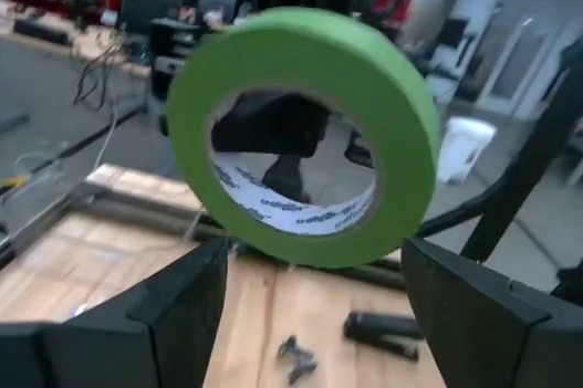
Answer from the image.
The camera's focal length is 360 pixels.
real distance the white bin seen at 470,134 to the green tape roll seen at 302,50 - 3.7 m
